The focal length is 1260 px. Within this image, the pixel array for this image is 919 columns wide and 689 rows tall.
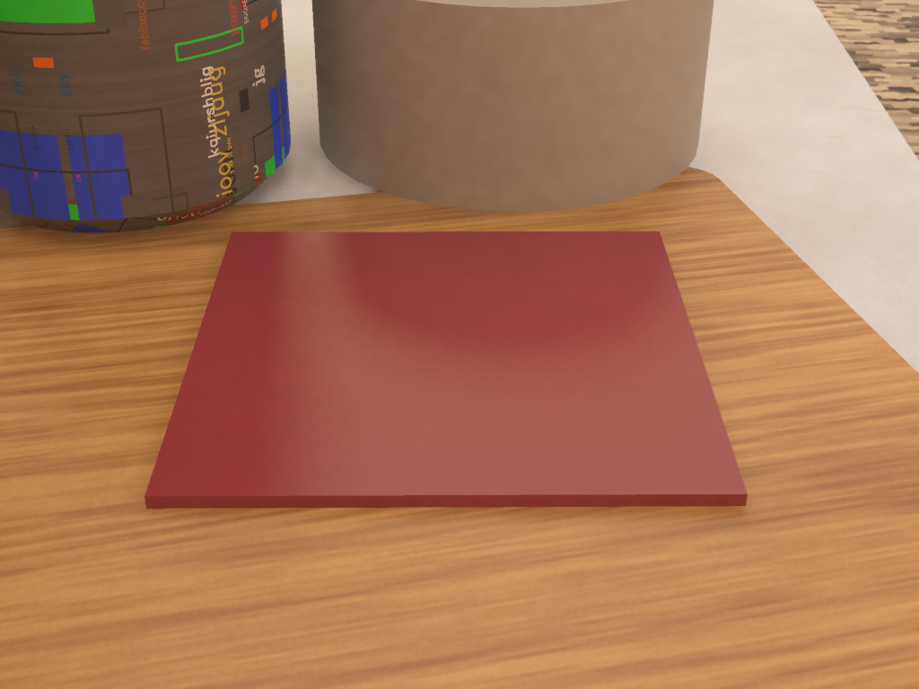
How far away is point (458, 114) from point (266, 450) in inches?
4.24

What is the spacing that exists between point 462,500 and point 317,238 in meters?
0.097

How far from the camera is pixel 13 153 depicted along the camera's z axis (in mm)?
272

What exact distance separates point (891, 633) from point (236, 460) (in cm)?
10.4

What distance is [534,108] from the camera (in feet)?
0.928

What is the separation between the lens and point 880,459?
212mm

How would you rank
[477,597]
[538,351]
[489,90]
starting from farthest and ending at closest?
[489,90]
[538,351]
[477,597]

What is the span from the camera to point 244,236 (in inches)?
10.97

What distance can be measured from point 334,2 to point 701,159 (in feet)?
0.334

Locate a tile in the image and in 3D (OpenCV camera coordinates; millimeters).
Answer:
(445, 377), at (-3, 6, 229)

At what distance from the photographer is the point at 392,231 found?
281 millimetres

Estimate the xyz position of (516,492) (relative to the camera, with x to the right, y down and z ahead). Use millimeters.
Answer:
(9, 23, 200)

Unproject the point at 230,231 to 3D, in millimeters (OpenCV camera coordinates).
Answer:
(-52, -25, 286)

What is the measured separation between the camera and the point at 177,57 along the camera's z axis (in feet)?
0.871

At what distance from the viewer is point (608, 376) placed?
23.0cm

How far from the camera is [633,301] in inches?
9.99

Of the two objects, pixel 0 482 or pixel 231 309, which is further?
pixel 231 309

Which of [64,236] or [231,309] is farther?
[64,236]
